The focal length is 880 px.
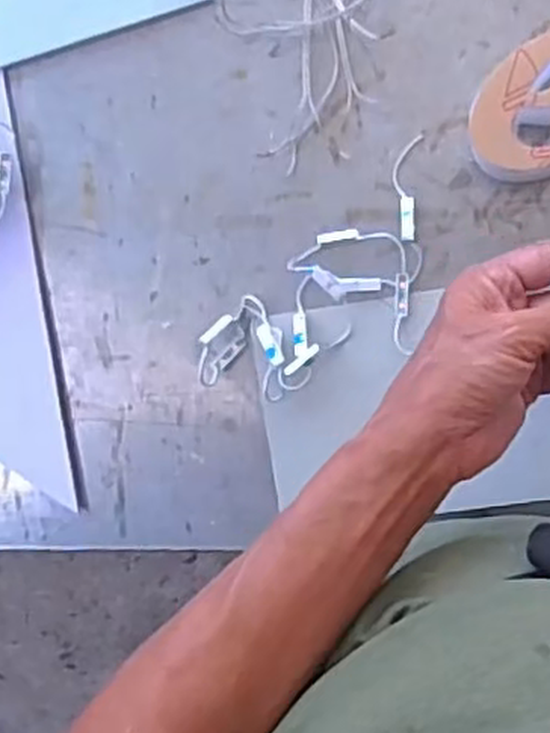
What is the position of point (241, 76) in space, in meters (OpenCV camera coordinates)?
(-0.019, -0.180, 0.560)

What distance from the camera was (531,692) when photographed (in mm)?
312

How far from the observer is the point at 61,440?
1.973 feet

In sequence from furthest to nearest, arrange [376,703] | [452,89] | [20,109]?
[20,109]
[452,89]
[376,703]

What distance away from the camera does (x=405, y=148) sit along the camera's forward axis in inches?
21.20

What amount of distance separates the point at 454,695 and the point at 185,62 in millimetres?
418

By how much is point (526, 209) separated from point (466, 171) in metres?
0.04

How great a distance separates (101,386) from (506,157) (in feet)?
0.97

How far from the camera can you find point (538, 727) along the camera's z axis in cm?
29.5

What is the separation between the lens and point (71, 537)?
60.8 centimetres

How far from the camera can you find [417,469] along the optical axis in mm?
396

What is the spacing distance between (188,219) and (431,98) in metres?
0.17

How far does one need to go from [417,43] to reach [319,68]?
0.202 ft

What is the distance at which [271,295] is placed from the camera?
0.56 metres

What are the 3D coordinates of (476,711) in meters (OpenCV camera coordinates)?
(0.075, 0.128, 0.318)

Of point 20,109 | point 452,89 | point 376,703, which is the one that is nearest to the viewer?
point 376,703

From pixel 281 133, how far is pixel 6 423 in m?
0.26

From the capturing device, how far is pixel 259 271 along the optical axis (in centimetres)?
56.6

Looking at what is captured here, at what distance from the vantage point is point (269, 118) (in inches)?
21.95

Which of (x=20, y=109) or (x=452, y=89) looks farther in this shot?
(x=20, y=109)

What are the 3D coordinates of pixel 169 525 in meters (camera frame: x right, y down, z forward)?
(-0.068, 0.105, 0.593)

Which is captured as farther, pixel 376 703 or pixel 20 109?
pixel 20 109
